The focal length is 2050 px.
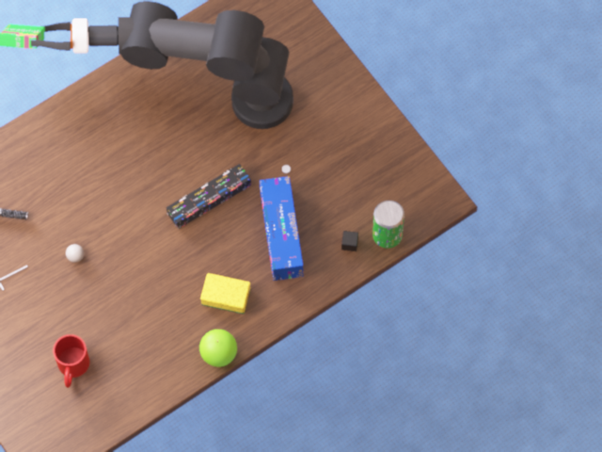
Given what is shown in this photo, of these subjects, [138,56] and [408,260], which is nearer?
[138,56]

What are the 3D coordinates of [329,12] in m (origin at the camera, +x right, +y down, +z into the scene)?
(0.079, -0.583, 5.603)

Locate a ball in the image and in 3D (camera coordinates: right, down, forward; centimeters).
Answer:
[74,253], at (-49.8, 6.1, 450.8)

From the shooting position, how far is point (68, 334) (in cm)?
439.0

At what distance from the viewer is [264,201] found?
4.520 meters

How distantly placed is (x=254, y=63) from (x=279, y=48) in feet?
0.398

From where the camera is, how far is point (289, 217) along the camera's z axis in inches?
177.35

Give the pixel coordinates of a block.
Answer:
[350, 241]

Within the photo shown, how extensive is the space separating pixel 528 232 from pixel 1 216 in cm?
148.4

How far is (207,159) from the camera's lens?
4.636 m

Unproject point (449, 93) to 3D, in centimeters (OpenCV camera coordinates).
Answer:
(39.8, -35.5, 550.3)

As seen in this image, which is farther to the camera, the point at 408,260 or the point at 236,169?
the point at 408,260

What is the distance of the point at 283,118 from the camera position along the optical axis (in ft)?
15.264

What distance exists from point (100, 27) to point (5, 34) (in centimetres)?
21.2

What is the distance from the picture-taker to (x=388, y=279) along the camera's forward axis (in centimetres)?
529.6

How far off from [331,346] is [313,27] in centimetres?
89.6

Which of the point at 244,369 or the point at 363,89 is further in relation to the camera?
the point at 244,369

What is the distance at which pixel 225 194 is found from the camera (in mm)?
4563

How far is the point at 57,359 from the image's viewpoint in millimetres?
4431
